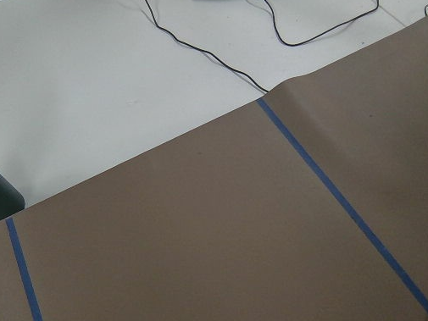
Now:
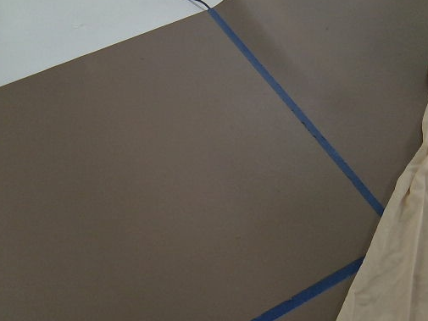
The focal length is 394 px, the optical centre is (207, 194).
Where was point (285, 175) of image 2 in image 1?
[338, 273]
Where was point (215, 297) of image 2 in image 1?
out of view
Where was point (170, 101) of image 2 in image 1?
[228, 196]
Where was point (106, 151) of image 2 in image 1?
[173, 248]
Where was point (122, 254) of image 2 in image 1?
out of view
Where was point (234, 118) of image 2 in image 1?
[287, 214]
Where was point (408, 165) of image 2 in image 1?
out of view
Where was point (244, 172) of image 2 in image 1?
[300, 269]
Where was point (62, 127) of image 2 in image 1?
[133, 224]
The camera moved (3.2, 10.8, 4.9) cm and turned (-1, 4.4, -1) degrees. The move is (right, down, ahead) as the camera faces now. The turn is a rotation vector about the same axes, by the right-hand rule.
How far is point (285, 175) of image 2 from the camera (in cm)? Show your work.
Same point in image 1: (338, 273)
Lens distortion: small
With the camera's turn undone = (338, 273) rotated by (1, -4.4, 1) degrees = (304, 266)
Parallax in y = 266 - 175 = 91 px
Pixels from centre = 266 - 194 = 72 px
Depth = (focal length * move down - pixels from centre * move ahead) / parallax = (394 * 10.8 - 72 * 4.9) / 91 = (4255.2 - 352.8) / 91 = 3902.4 / 91 = 42.9 cm
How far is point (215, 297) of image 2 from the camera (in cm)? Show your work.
Same point in image 1: out of view, so can't triangulate
Estimated depth ≈ 36.6 cm
